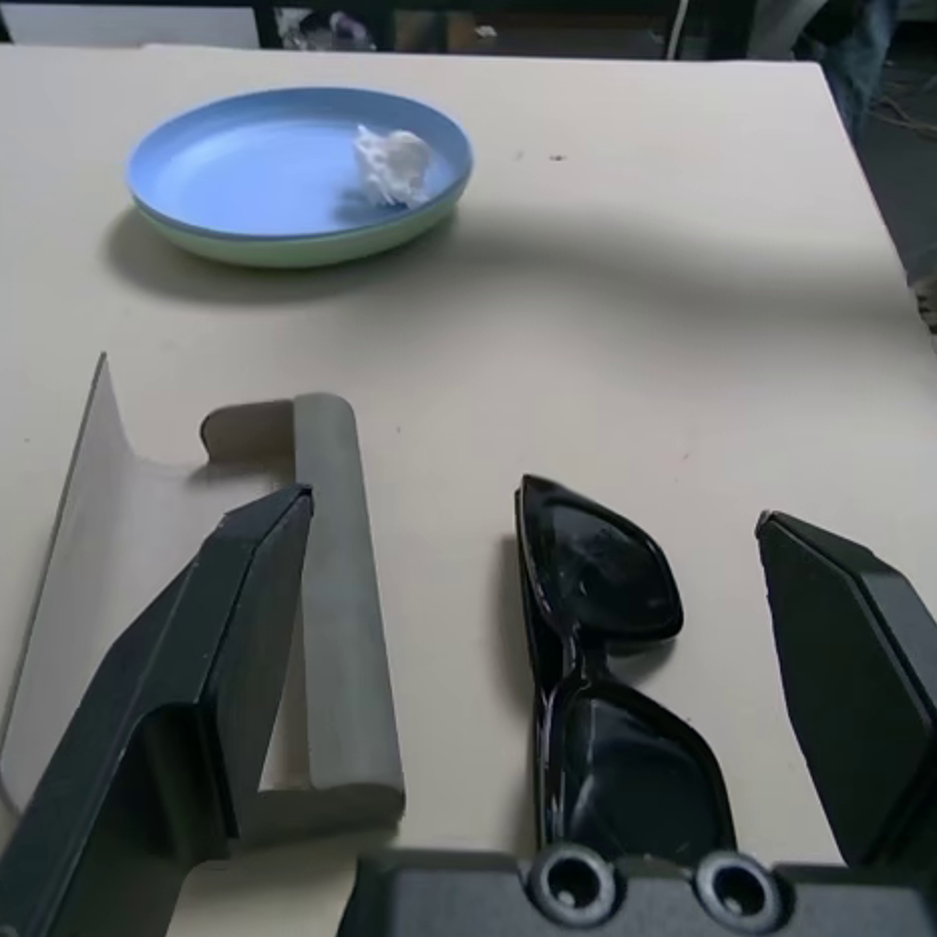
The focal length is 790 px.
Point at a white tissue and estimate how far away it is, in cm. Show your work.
Pixel: (393, 159)
Edges: (358, 163), (424, 171)
Size in the image = √((424 - 358)² + (171 - 163)²) = 66 px
Actual size ≈ 3.8 cm
Depth = focal length × actual size / size in the image = 790 × 3.8 / 66 = 45.5 cm
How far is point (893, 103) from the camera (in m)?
2.394
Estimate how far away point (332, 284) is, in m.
0.404
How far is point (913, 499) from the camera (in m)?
0.287
